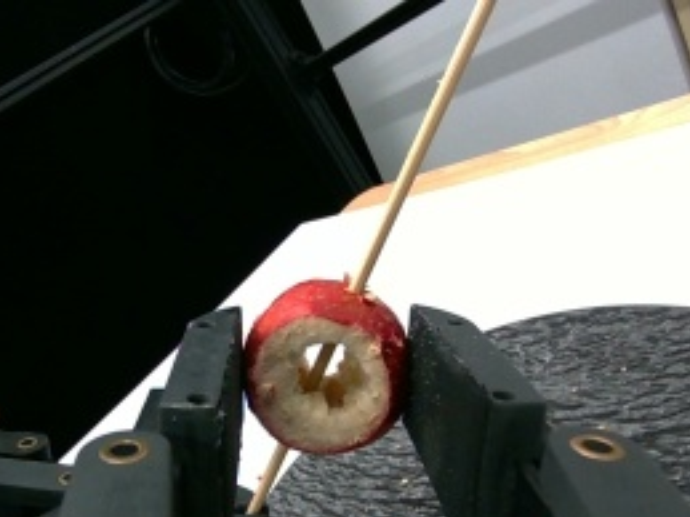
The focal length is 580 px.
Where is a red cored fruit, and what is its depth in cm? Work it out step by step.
Pixel: (329, 419)
Edges: (326, 281), (326, 451)
Apparent size = 451 - 281 = 170 px
Actual size ≈ 2.6 cm
Distance = focal length × actual size / apparent size = 580 × 2.6 / 170 = 8.9 cm
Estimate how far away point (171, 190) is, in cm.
144.2
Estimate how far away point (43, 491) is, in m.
0.130
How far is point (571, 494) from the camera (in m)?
0.060
